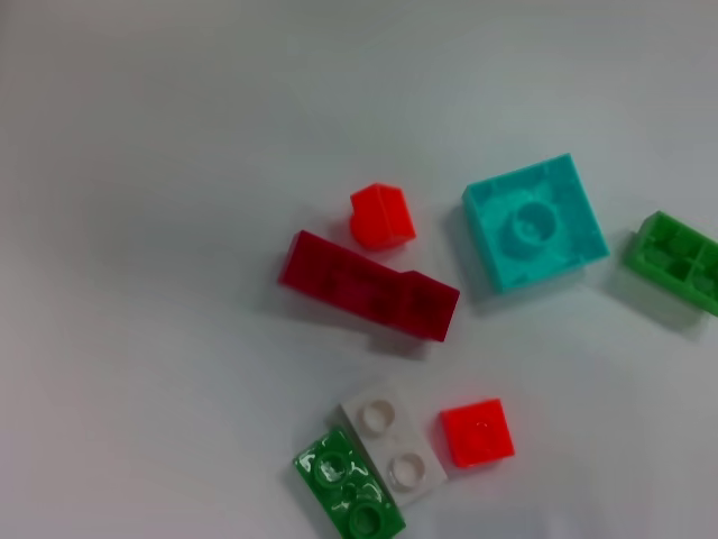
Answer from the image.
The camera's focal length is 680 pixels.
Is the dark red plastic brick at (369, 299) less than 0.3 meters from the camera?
yes

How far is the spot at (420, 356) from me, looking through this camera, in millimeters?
Approximately 196 millimeters.

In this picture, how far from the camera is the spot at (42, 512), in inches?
Depth: 7 inches.

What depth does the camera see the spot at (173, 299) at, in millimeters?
Close to 197 millimeters.

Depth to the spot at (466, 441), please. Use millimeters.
Depth: 186 millimeters.

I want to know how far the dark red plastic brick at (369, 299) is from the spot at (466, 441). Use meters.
They're about 0.05 meters apart.

